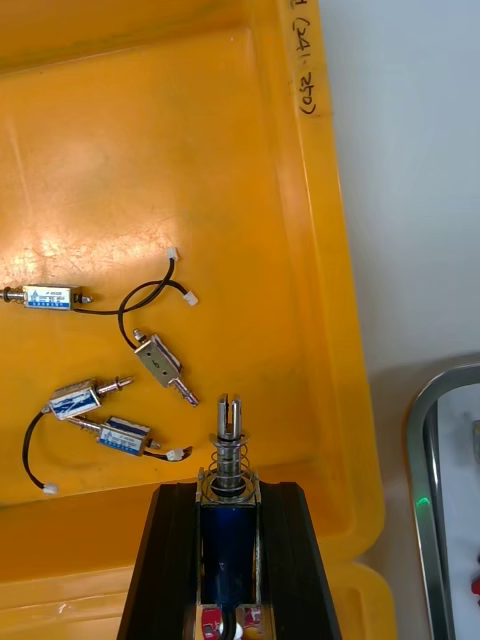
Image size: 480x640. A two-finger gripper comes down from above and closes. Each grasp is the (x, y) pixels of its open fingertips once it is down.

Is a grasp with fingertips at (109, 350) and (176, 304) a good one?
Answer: No

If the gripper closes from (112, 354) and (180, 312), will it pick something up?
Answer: No

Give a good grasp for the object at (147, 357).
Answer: [[146, 383], [191, 350]]

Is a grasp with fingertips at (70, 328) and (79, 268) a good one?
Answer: Yes

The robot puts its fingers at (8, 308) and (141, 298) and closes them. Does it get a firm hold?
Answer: No

